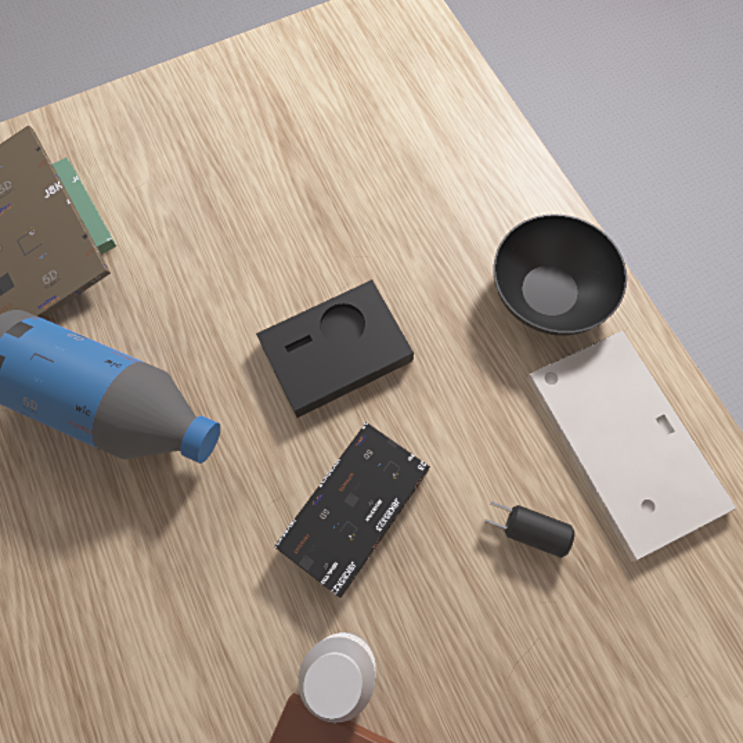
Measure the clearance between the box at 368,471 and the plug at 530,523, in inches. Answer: 1.9
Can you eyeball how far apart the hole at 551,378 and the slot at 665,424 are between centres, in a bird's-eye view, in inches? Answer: 3.4
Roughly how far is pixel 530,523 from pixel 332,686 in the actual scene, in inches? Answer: 6.7
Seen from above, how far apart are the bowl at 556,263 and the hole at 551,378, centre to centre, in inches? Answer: 3.0
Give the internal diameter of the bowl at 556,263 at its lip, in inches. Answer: 3.8
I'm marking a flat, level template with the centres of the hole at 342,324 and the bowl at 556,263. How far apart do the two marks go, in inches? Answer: 6.5
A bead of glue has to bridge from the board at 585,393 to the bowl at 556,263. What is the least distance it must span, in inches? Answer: 0.6
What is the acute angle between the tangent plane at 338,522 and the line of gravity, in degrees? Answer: 90
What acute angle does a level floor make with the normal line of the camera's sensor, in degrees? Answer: 71
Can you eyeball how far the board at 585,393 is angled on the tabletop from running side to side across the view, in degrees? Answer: 65
